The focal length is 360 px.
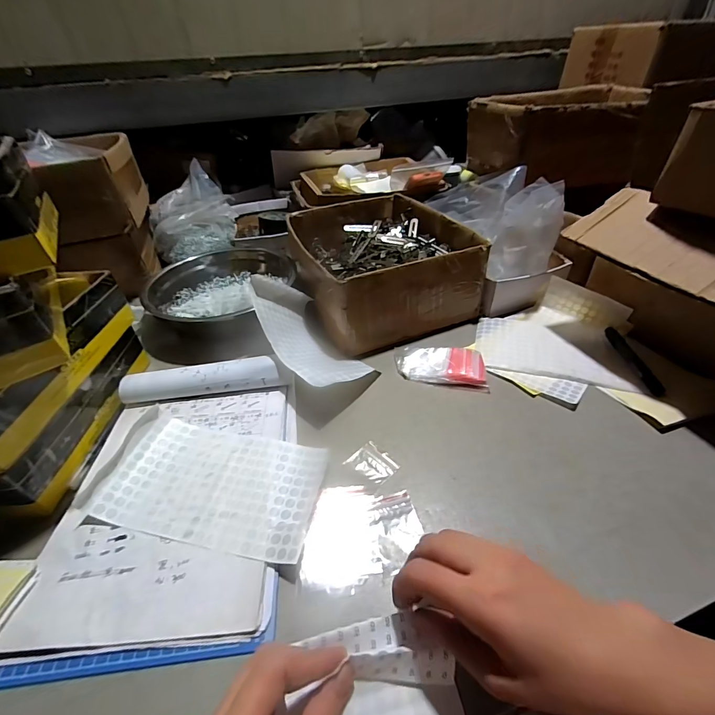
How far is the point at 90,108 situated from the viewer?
0.700m

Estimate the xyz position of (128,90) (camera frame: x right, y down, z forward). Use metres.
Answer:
(-0.444, -0.518, 0.703)

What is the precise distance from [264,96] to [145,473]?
0.782 metres

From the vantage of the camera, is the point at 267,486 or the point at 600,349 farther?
the point at 600,349

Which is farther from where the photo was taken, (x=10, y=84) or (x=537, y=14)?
(x=537, y=14)

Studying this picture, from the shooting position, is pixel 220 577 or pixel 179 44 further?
pixel 179 44

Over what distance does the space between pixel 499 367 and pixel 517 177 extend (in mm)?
346

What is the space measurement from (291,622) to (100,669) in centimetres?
14.3

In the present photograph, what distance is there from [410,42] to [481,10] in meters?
0.167

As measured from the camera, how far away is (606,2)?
84.8 centimetres

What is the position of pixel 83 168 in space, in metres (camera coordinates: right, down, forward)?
(-0.421, -0.290, 0.556)

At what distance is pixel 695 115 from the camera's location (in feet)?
1.229

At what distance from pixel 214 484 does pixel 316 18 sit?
86.3 centimetres

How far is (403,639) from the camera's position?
26.0cm

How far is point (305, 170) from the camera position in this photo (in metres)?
0.891

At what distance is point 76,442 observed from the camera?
0.406 metres

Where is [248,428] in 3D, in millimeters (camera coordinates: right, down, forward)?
(-131, 85, 437)

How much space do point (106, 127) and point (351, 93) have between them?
20.42 inches

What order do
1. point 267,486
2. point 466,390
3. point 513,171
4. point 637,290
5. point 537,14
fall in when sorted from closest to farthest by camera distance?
point 267,486 < point 466,390 < point 637,290 < point 513,171 < point 537,14

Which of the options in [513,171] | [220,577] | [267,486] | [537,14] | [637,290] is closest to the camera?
[220,577]

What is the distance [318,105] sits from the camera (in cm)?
82.1

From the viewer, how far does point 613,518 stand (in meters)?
0.349

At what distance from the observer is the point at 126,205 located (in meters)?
0.613
